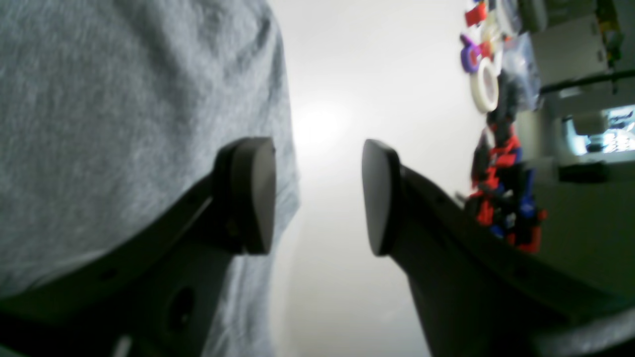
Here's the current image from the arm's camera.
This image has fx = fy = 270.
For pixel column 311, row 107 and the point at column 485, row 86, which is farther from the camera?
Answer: The point at column 485, row 86
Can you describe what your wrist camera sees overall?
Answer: Two dark gripper fingers reach over a plain white surface, with a crumpled grey cloth on the left. Along the right, blurred in the background, are red and black items and some colourful ring-shaped objects, with a bright patch near the far right edge.
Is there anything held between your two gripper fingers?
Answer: No, nothing is.
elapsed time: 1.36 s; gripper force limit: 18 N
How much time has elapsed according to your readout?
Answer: The elapsed time is 1.36 s.
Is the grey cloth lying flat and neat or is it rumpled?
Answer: The grey cloth is rumpled, with visible folds.
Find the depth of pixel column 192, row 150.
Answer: 18.9 cm
